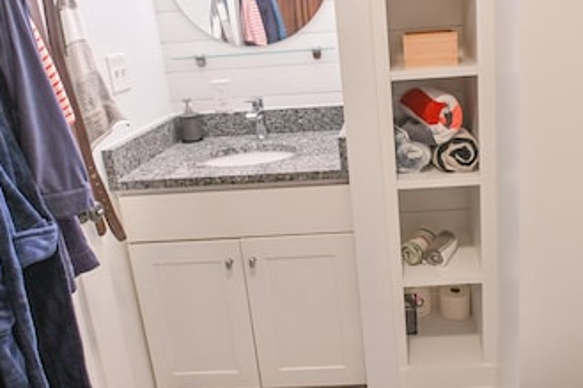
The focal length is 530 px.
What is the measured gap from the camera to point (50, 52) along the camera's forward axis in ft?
4.42

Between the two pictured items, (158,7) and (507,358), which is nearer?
(507,358)

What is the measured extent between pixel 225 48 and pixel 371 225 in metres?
1.00

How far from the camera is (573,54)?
1.08m

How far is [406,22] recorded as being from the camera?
171cm

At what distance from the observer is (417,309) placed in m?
1.97

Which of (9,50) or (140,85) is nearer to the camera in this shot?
(9,50)

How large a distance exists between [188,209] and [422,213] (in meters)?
0.82

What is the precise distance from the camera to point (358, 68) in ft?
4.75

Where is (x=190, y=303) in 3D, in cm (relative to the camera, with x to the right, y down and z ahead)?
(-33, 37, 193)

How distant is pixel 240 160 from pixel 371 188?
2.10 feet

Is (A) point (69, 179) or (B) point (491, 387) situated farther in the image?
(B) point (491, 387)

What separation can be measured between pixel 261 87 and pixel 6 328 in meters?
1.42

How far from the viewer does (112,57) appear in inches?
70.9

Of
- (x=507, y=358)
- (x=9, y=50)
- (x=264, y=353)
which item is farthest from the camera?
(x=264, y=353)

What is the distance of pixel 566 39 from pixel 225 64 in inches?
55.7

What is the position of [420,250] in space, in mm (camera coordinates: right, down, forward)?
(440, 189, 1762)

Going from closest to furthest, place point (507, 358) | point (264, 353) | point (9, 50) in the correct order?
point (9, 50)
point (507, 358)
point (264, 353)

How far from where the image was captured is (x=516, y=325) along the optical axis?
136 centimetres

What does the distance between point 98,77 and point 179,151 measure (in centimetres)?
61

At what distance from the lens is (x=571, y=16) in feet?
3.45

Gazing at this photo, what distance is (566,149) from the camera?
1.15 meters

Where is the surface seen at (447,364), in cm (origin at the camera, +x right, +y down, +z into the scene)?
(54, 58, 181)
